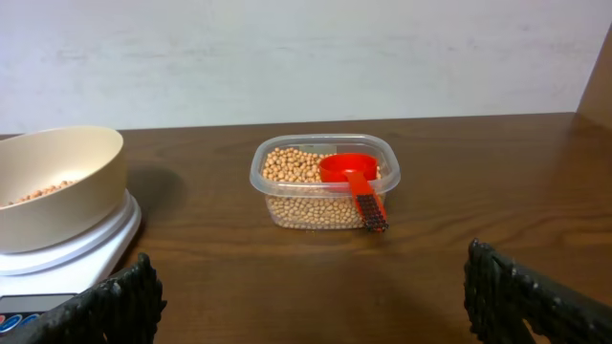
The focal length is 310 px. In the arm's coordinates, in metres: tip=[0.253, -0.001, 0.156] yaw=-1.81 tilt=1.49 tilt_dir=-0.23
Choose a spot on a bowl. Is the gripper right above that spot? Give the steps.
Bowl: at (75, 153)
Spot straight below the gripper: below the picture
Error right in the picture: about -0.282 m
Error up in the picture: about 0.267 m
Picture right, in the arm's axes = (cos(yaw), sin(yaw)) = (cos(-1.81), sin(-1.81)) = (-0.237, -0.972)
Picture up, in the arm's axes = (-sin(yaw), cos(yaw)) = (0.972, -0.237)
Move = error right * picture right + error up * picture up = -0.282 * (-0.237, -0.972) + 0.267 * (0.972, -0.237) = (0.326, 0.211) m
Target = tip + move = (0.253, -0.001) + (0.326, 0.211) = (0.579, 0.210) m
Length of the move = sqrt(0.326^2 + 0.211^2) = 0.388 m
Lined up (within 0.02 m)? 0.388 >= 0.02, so no
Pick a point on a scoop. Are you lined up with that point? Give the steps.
Scoop: at (338, 165)
Spot straight below the gripper: below the picture
Error right in the picture: about 0.036 m
Error up in the picture: about 0.256 m
Picture right, in the arm's axes = (cos(yaw), sin(yaw)) = (cos(-1.81), sin(-1.81)) = (-0.237, -0.972)
Picture up, in the arm's axes = (-sin(yaw), cos(yaw)) = (0.972, -0.237)
Move = error right * picture right + error up * picture up = 0.036 * (-0.237, -0.972) + 0.256 * (0.972, -0.237) = (0.240, -0.096) m
Target = tip + move = (0.253, -0.001) + (0.240, -0.096) = (0.493, -0.097) m
Length of the move = sqrt(0.240^2 + (-0.096)^2) = 0.258 m
Lined up (within 0.02 m)? 0.258 >= 0.02, so no
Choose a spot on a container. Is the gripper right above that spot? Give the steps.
Container: at (309, 205)
Spot straight below the gripper: below the picture
Error right in the picture: about 0.001 m
Error up in the picture: about 0.198 m
Picture right, in the arm's axes = (cos(yaw), sin(yaw)) = (cos(-1.81), sin(-1.81)) = (-0.237, -0.972)
Picture up, in the arm's axes = (-sin(yaw), cos(yaw)) = (0.972, -0.237)
Move = error right * picture right + error up * picture up = 0.001 * (-0.237, -0.972) + 0.198 * (0.972, -0.237) = (0.192, -0.048) m
Target = tip + move = (0.253, -0.001) + (0.192, -0.048) = (0.445, -0.049) m
Length of the move = sqrt(0.192^2 + (-0.048)^2) = 0.198 m
Lined up (within 0.02 m)? 0.198 >= 0.02, so no
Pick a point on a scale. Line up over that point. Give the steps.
Scale: at (48, 273)
Spot straight below the gripper: below the picture
Error right in the picture: about -0.240 m
Error up in the picture: about 0.132 m
Picture right, in the arm's axes = (cos(yaw), sin(yaw)) = (cos(-1.81), sin(-1.81)) = (-0.237, -0.972)
Picture up, in the arm's axes = (-sin(yaw), cos(yaw)) = (0.972, -0.237)
Move = error right * picture right + error up * picture up = -0.240 * (-0.237, -0.972) + 0.132 * (0.972, -0.237) = (0.185, 0.202) m
Target = tip + move = (0.253, -0.001) + (0.185, 0.202) = (0.438, 0.201) m
Length of the move = sqrt(0.185^2 + 0.202^2) = 0.274 m
Already lined up (within 0.02 m)? 0.274 >= 0.02, so no
